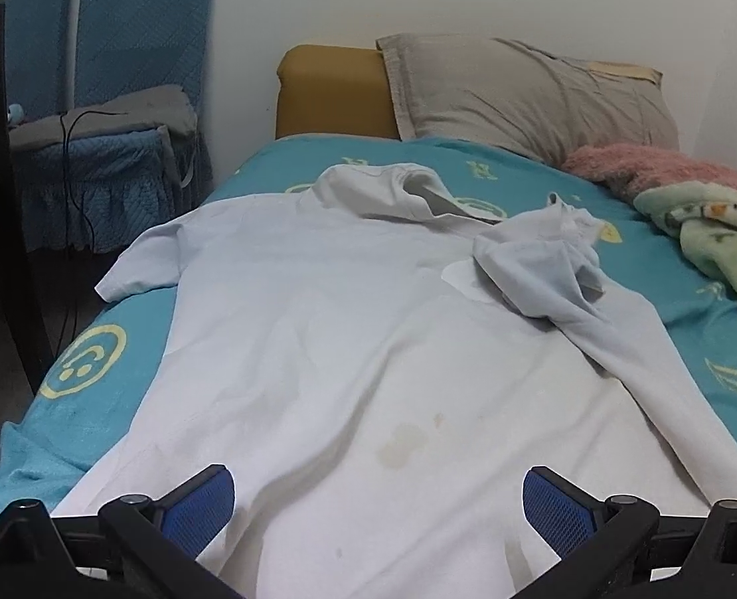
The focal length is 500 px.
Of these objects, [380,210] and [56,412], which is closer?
[56,412]

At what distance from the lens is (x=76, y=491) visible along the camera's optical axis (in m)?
0.162

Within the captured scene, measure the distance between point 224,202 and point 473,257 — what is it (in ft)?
0.859

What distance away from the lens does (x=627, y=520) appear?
7.8 centimetres

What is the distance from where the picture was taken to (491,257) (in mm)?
370

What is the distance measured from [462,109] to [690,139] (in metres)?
0.736

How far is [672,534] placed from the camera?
2.97 inches

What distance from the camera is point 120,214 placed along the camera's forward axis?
81.9 centimetres

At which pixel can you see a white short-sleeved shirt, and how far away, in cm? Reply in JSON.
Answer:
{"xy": [349, 342], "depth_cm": 29.2}

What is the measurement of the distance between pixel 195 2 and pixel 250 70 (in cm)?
22.8

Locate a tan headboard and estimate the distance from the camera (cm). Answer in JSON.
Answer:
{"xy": [332, 90], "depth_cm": 95.5}

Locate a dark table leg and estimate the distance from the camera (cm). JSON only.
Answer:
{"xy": [7, 190], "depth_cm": 54.3}

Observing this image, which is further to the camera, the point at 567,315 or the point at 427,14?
the point at 427,14

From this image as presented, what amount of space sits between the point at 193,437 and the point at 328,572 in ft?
0.273

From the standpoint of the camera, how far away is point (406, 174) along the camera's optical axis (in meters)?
0.508

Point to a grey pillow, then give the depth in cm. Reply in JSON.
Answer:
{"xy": [528, 97], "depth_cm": 88.6}

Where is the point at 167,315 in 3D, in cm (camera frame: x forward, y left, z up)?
(33.3, 14.3, -0.9)

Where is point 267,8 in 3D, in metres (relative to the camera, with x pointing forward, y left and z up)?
(1.006, 0.236, 0.690)

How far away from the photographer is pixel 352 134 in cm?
97.0

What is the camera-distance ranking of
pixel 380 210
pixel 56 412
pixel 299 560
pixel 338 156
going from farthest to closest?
pixel 338 156, pixel 380 210, pixel 56 412, pixel 299 560

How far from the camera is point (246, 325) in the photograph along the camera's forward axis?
0.299m
